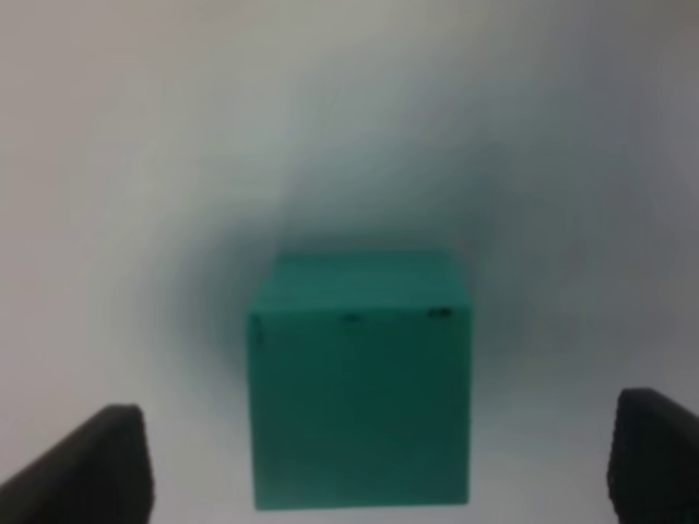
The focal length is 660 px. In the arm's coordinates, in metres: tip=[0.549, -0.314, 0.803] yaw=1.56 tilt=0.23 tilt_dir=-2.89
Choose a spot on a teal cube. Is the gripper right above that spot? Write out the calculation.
Teal cube: at (360, 377)
Spot straight below the gripper: (365, 428)
Offset right in the image ≈ -0.001 m
Offset up in the image ≈ 0.011 m
Image right, in the arm's axes = (cos(yaw), sin(yaw)) = (cos(1.56), sin(1.56)) = (0.011, 1.000)
Image up, in the arm's axes = (-sin(yaw), cos(yaw)) = (-1.000, 0.011)
Move = offset right * image right + offset up * image up = -0.001 * (0.011, 1.000) + 0.011 * (-1.000, 0.011) = (-0.011, -0.001) m
Goal = tip + move = (0.549, -0.314) + (-0.011, -0.001) = (0.538, -0.315) m
Length of the move = sqrt((-0.011)^2 + (-0.001)^2) = 0.011 m
Lined up (within 0.02 m)? 0.011 < 0.02, so yes
